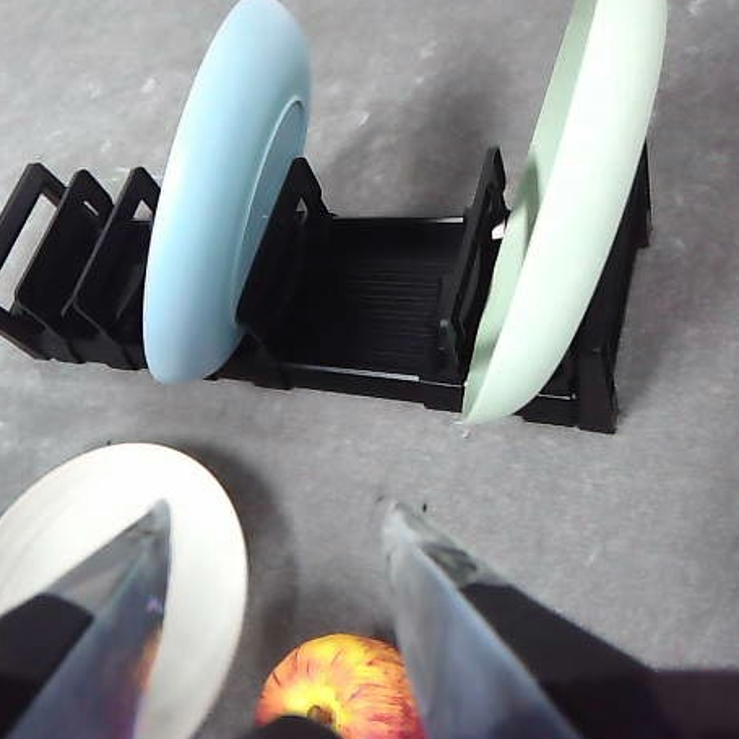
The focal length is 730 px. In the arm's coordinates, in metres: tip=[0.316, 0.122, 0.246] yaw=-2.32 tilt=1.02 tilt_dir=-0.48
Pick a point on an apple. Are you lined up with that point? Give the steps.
Apple: at (341, 679)
Going straight down, the gripper lands at: (485, 730)
Error right in the picture ≈ -0.042 m
Error up in the picture ≈ 0.010 m
Picture right, in the arm's axes = (cos(yaw), sin(yaw)) = (cos(-2.32), sin(-2.32)) = (-0.681, -0.732)
Picture up, in the arm's axes = (-sin(yaw), cos(yaw)) = (0.732, -0.681)
Move = error right × picture right + error up × picture up = -0.042 × (-0.681, -0.732) + 0.010 × (0.732, -0.681) = (0.036, 0.024) m
New position = tip + move = (0.316, 0.122) + (0.036, 0.024) = (0.352, 0.146) m
Length of the move = √(0.036² + 0.024²) = 0.043 m
Lined up (within 0.02 m)? 0.043 ≥ 0.02, so no
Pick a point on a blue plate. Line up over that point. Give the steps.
Blue plate: at (244, 119)
Going straight down, the gripper lands at: (485, 730)
Error right in the picture ≈ -0.038 m
Error up in the picture ≈ 0.199 m
Picture right, in the arm's axes = (cos(yaw), sin(yaw)) = (cos(-2.32), sin(-2.32)) = (-0.681, -0.732)
Picture up, in the arm's axes = (-sin(yaw), cos(yaw)) = (0.732, -0.681)
Move = error right × picture right + error up × picture up = -0.038 × (-0.681, -0.732) + 0.199 × (0.732, -0.681) = (0.172, -0.108) m
New position = tip + move = (0.316, 0.122) + (0.172, -0.108) = (0.488, 0.014) m
Length of the move = √(0.172² + (-0.108)²) = 0.203 m
Lined up already (within 0.02 m)? 0.203 ≥ 0.02, so no
